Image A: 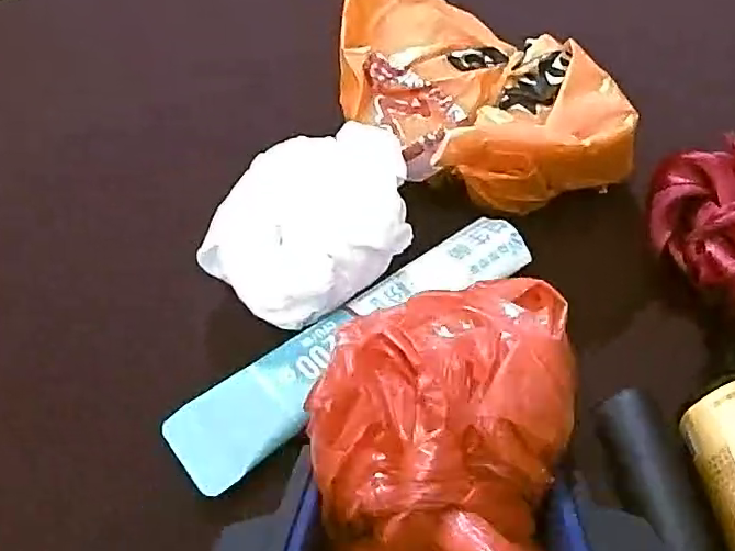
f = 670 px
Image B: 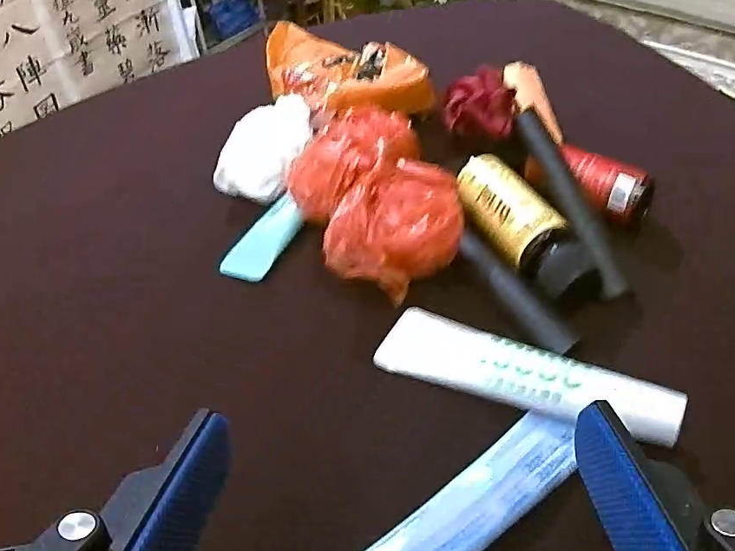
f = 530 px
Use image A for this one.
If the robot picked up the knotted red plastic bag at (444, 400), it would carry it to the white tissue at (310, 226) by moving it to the left in the frame.
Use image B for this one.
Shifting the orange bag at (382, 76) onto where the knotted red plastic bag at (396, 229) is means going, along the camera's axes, 8 millimetres to the right, 83 millimetres down and 79 millimetres back.
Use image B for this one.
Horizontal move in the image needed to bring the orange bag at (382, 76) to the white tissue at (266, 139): left.
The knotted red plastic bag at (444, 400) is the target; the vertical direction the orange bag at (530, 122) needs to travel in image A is down.
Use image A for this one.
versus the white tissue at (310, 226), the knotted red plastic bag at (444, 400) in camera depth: closer
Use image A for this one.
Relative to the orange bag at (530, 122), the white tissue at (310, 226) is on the left in the image.
